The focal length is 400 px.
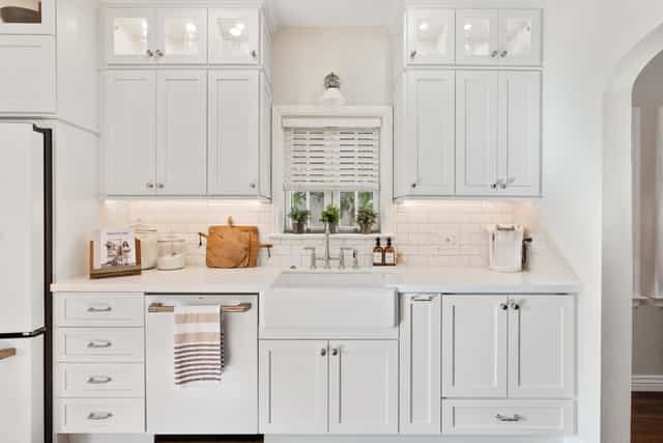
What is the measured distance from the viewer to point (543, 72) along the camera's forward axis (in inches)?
102

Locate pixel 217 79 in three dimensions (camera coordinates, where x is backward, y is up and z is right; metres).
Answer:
(-2.58, 0.93, -0.75)

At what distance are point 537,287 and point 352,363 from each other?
1106 millimetres

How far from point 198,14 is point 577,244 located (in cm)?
272

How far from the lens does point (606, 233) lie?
6.64 ft

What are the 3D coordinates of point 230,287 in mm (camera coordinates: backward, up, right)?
(-2174, -365, -556)

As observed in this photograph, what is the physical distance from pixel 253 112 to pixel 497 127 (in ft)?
5.27

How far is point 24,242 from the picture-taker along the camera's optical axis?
208 cm

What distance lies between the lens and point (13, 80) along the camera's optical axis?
7.14 ft

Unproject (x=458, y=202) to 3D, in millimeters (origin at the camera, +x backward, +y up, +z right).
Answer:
(-2947, 139, 947)

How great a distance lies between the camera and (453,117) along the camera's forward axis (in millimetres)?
2580

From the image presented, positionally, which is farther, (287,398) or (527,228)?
(527,228)

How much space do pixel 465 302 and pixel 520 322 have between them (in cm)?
32

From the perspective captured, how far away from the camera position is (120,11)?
8.50 ft

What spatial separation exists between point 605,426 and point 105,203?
329cm

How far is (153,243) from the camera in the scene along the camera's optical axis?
109 inches

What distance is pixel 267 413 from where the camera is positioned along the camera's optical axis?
219 centimetres

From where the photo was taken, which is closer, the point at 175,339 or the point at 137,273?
the point at 175,339

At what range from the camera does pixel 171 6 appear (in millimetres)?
2574

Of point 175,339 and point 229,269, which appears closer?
point 175,339

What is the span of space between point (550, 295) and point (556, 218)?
512mm
